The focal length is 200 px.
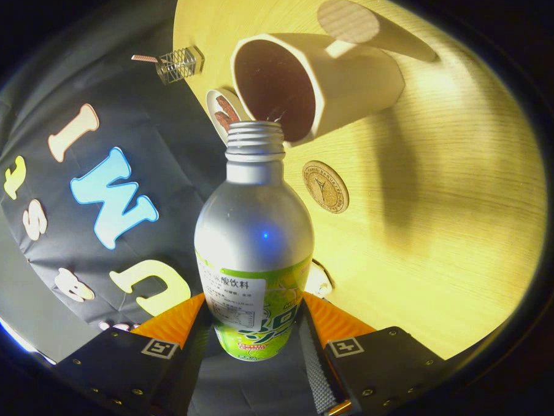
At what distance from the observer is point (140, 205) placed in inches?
23.26

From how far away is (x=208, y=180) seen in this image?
65.9cm

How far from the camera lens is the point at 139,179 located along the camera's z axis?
1.897 feet

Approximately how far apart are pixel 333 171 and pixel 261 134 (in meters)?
0.208

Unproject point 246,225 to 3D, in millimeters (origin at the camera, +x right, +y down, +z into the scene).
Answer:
(-13, 8, 82)

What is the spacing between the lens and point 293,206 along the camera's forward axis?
94 mm

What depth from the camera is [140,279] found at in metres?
0.613

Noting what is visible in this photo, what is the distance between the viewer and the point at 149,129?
56.2cm

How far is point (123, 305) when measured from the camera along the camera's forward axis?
1.966 feet

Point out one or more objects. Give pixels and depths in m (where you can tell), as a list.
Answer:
- pale wooden table (458,219)
- silver aluminium bottle (254,232): 0.081 m
- white cup (310,84)

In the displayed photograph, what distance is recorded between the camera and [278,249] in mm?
84

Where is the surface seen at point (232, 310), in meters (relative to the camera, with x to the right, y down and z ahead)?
(-0.023, 0.063, 0.094)

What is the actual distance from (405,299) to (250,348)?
31.1 centimetres

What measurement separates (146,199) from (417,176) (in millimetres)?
734

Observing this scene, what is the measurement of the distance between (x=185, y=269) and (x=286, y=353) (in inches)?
26.16

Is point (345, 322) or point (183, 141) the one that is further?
point (183, 141)

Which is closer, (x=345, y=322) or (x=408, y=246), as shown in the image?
(x=345, y=322)

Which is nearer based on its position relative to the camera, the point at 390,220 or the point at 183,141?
the point at 390,220
